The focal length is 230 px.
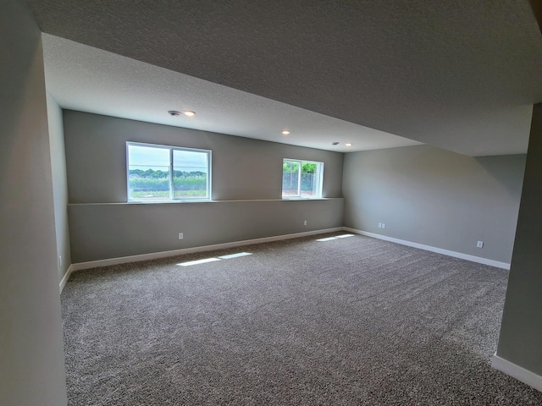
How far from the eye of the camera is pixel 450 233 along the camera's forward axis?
476cm

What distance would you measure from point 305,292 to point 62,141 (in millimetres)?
3859

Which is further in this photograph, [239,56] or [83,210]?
[83,210]

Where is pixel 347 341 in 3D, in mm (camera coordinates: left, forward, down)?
(-681, 2059, 1231)

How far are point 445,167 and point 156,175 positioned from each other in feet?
18.7

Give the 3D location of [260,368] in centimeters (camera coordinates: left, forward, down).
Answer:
(8, 173, 124)

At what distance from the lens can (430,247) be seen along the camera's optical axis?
505cm

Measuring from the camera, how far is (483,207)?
171 inches

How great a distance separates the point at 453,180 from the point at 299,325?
14.9 ft

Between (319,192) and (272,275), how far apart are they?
3682 mm

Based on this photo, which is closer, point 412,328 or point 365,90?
point 365,90

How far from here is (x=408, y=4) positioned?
771 mm

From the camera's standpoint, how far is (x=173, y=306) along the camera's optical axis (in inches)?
100

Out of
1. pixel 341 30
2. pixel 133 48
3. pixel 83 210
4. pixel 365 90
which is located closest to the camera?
pixel 341 30

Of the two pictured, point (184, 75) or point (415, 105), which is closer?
point (415, 105)

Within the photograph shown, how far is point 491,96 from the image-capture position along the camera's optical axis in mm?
1545

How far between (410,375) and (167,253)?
3757 mm

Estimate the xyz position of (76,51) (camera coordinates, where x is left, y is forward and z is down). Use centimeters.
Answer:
(144, 172, -113)

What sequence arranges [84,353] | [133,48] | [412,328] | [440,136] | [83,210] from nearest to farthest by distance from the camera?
[133,48] → [84,353] → [412,328] → [440,136] → [83,210]

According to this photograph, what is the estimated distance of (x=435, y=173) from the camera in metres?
4.94

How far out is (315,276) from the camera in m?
3.48

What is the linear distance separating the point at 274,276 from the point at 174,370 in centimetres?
190

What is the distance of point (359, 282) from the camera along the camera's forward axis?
10.8 ft
